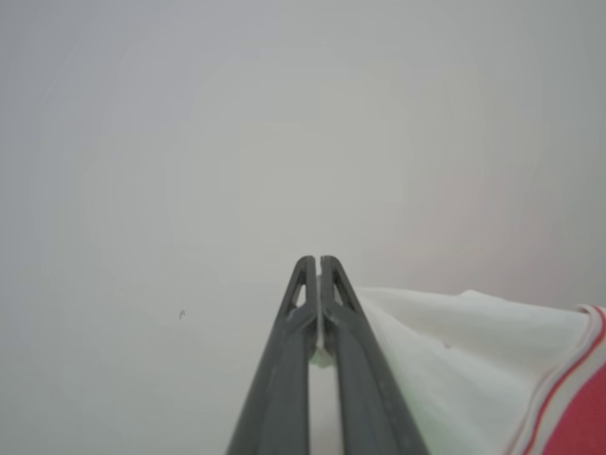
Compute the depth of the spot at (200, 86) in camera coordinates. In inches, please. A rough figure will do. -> The depth is 14 in.
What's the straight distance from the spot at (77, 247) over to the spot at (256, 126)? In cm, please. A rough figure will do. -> Around 25 cm.
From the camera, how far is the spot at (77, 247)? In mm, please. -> The depth is 358 mm.
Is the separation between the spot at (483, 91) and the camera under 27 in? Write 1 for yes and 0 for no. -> 1
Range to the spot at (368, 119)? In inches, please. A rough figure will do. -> About 15 in from the camera.
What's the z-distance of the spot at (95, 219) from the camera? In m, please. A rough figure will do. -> Looks like 0.36 m.
